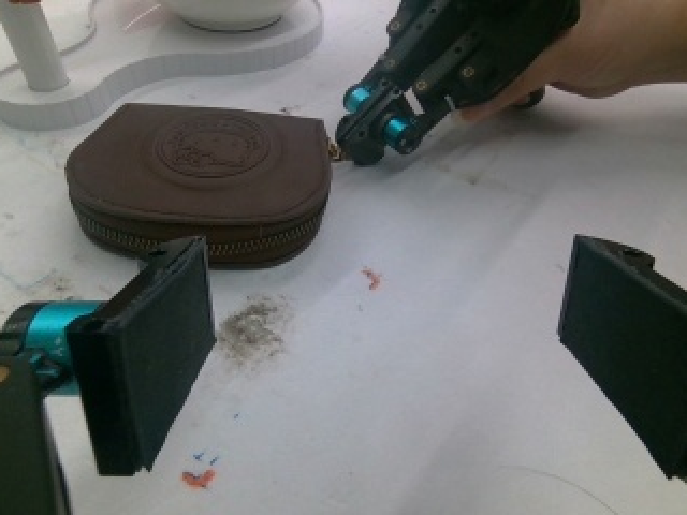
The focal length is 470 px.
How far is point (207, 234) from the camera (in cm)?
17.7
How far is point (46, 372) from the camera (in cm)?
7.4
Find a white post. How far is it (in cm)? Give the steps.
Position in the image: (33, 56)
Edges: (13, 50), (50, 34)
Apparent span = √((50 − 13)² + (50 − 34)²) = 40 px
Real span ≈ 2.0 cm
Distance = focal length × real span ÷ apparent span = 470 × 2.0 ÷ 40 = 23.5 cm
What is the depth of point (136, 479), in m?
0.136
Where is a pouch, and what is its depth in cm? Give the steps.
Position in the image: (207, 172)
Edges: (66, 170), (324, 198)
Apparent span = √((324 − 66)² + (198 − 170)²) = 260 px
Real span ≈ 10.5 cm
Distance = focal length × real span ÷ apparent span = 470 × 10.5 ÷ 260 = 19.0 cm
